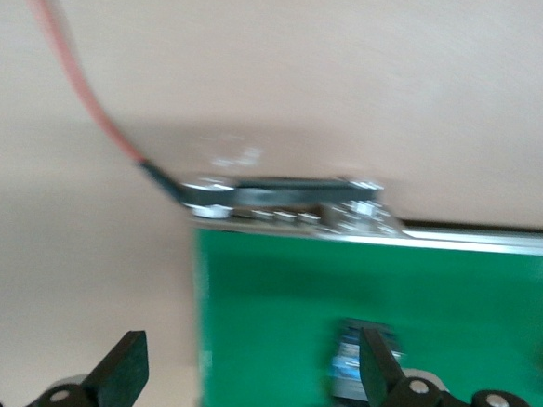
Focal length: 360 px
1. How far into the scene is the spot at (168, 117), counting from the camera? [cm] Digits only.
27.6
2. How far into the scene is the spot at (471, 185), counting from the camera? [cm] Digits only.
27.1
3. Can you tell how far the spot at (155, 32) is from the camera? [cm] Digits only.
25.8
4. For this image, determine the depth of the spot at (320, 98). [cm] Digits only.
26.1
